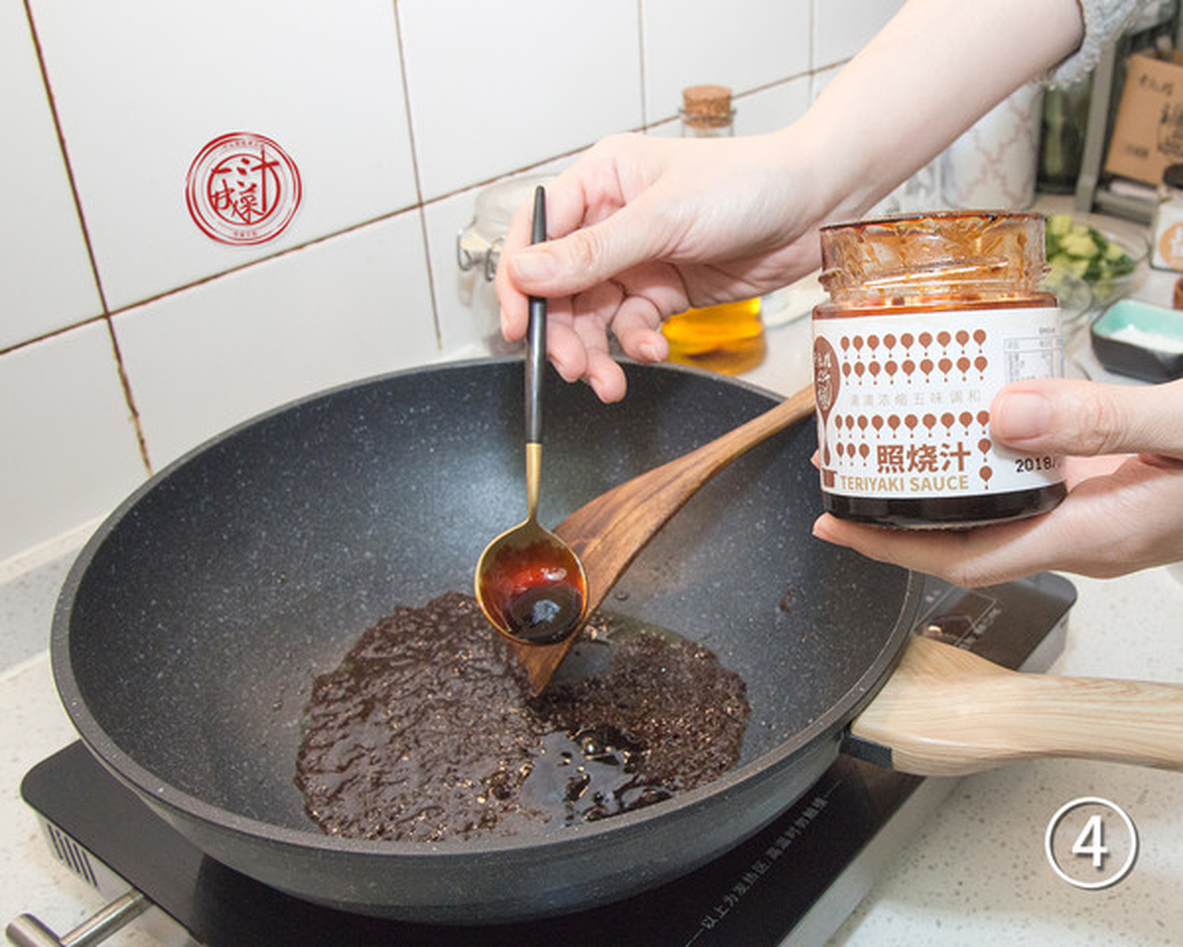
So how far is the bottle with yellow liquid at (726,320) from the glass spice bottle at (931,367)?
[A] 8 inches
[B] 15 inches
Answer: B
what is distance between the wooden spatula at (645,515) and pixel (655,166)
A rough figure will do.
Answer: 5 inches.
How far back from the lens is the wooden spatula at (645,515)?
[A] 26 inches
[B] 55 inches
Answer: A
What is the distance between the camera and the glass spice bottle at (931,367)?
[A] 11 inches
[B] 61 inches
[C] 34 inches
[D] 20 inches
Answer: D
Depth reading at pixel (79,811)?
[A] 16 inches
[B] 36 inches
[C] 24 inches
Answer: C
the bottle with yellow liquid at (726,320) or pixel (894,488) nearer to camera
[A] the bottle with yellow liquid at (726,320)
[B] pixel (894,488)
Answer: B
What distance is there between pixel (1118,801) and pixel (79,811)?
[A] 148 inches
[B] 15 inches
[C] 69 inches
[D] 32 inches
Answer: B
